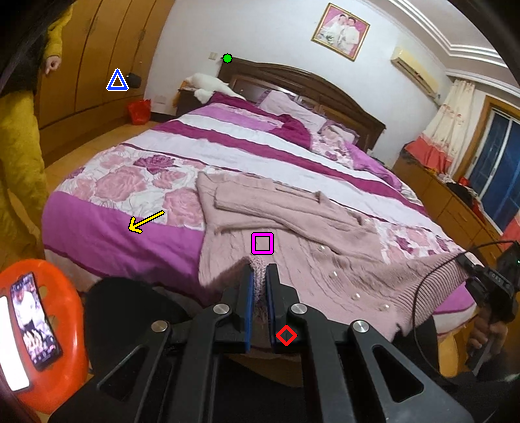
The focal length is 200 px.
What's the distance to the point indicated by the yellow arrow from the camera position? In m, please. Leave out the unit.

0.28

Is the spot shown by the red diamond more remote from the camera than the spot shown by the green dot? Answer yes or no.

No

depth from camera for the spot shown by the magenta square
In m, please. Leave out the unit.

0.32

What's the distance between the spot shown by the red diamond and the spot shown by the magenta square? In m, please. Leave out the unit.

0.25

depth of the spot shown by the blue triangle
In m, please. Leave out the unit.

1.23

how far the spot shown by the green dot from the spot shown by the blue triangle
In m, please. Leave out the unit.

1.18

